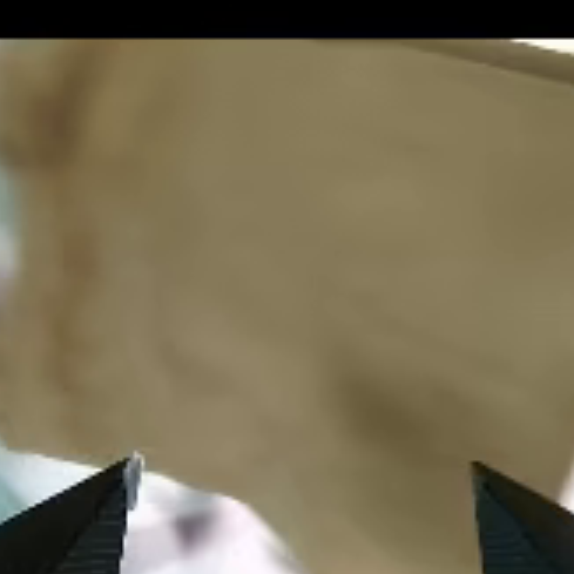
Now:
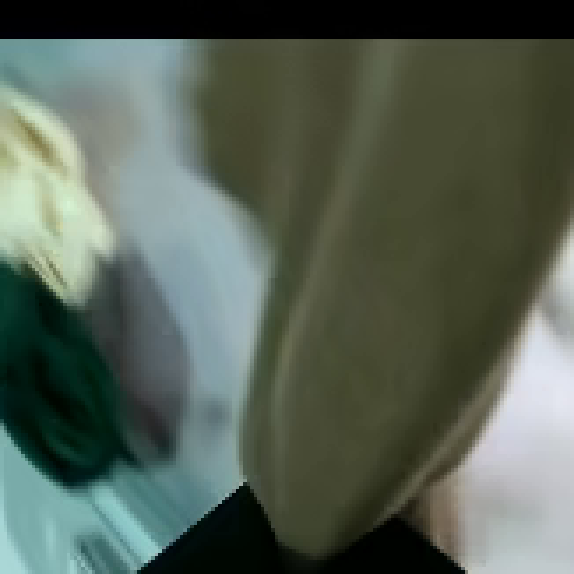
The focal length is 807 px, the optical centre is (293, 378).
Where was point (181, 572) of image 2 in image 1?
on the gripper
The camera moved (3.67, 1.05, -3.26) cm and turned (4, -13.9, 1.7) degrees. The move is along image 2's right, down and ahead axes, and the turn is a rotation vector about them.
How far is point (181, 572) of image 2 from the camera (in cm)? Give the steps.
Same point in image 1: it moves with the camera, so can't triangulate
Estimated depth ~ 16.1 cm
